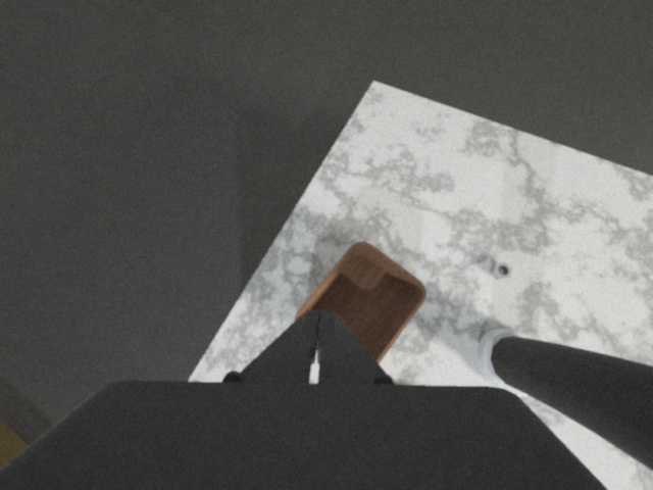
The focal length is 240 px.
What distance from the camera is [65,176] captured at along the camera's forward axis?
1.438m

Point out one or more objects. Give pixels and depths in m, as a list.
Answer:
- nut (505, 271): 0.400 m
- bin (369, 297): 0.406 m

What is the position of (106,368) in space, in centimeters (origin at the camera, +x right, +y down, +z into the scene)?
(-102.4, 57.3, 111.3)

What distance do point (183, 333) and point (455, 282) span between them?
1208mm

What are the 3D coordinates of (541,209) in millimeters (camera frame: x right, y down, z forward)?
(387, -63, 430)

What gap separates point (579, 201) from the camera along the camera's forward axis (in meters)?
0.429

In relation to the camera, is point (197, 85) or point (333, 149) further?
point (197, 85)

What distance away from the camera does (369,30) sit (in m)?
1.592

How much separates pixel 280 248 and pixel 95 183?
1640 millimetres

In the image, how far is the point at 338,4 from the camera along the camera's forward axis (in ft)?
5.521

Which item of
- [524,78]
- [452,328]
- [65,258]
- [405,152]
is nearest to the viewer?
[452,328]

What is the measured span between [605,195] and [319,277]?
53.3cm

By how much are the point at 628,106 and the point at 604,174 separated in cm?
154.2

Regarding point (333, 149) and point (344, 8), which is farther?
point (344, 8)

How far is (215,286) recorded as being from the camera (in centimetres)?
118.4

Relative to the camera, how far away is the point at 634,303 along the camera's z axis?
1.240ft

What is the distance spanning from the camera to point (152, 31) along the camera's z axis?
1746 millimetres

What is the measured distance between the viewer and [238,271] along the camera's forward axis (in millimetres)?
1197
